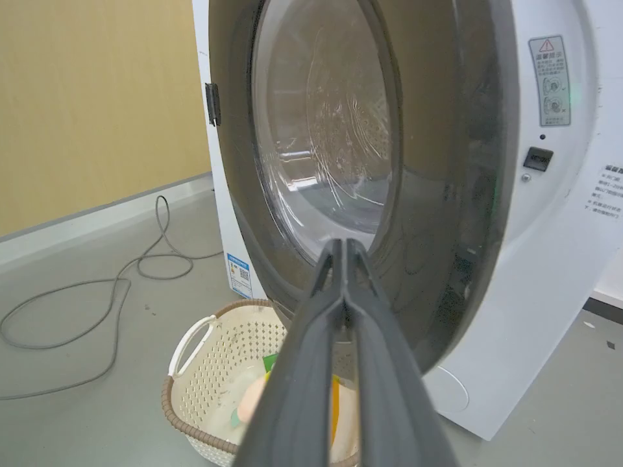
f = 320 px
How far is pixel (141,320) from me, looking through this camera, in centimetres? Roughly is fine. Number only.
76
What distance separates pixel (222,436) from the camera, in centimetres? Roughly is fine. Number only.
52
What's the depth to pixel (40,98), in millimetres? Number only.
836
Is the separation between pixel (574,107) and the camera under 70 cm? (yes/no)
yes
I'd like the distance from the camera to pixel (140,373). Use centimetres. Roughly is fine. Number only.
64
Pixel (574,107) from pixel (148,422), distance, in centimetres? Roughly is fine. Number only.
74
